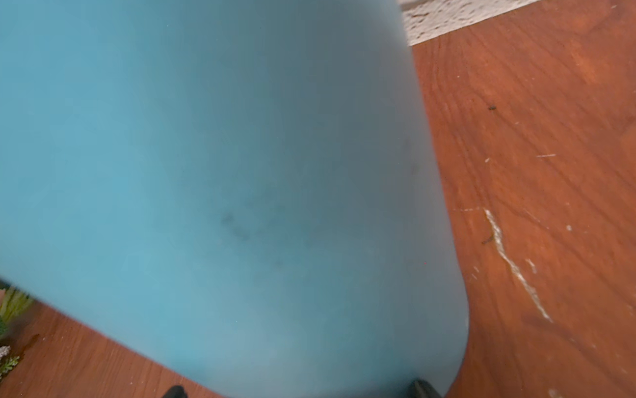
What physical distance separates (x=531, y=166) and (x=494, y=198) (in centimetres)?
2.4

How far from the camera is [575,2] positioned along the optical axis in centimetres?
22.7

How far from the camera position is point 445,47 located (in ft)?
0.830

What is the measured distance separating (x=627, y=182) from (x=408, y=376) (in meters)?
0.129

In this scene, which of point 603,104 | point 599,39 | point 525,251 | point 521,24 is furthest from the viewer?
point 521,24

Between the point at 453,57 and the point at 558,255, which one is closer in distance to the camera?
the point at 558,255

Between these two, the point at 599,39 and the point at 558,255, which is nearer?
the point at 558,255

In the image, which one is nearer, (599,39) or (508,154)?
(508,154)

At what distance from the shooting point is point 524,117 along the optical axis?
0.190 metres

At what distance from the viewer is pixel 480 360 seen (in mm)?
129

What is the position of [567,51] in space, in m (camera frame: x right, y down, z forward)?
(0.143, -0.079, 0.205)

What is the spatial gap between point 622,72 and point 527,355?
5.90 inches

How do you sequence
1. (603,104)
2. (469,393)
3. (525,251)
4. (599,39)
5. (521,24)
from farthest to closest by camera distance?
1. (521,24)
2. (599,39)
3. (603,104)
4. (525,251)
5. (469,393)

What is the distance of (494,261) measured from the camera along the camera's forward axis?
0.490 ft

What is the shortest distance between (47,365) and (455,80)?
337 millimetres

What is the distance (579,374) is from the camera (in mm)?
117

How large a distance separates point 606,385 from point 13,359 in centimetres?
35.3

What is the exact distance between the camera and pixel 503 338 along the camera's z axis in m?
0.131

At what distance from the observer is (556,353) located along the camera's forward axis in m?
0.122

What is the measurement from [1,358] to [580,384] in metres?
0.349

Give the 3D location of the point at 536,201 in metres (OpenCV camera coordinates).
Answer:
(0.099, 0.001, 0.159)

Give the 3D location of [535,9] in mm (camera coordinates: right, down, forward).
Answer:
(146, -119, 239)

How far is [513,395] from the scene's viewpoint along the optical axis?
0.119 m
